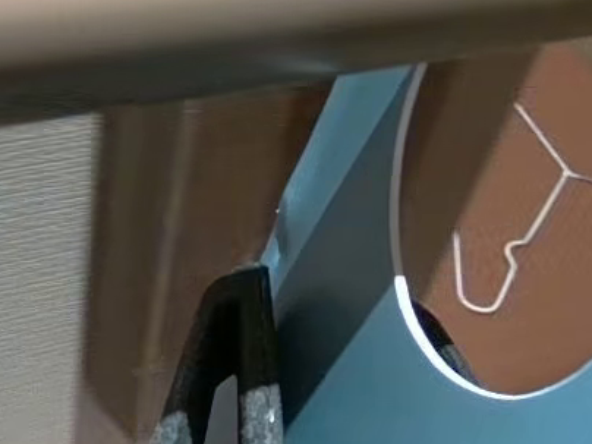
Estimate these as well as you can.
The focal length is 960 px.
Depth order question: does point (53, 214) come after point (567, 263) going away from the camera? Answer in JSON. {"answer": false}
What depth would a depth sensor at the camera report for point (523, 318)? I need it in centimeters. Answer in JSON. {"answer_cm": 77.8}
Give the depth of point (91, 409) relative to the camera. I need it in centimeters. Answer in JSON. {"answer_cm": 23.7}
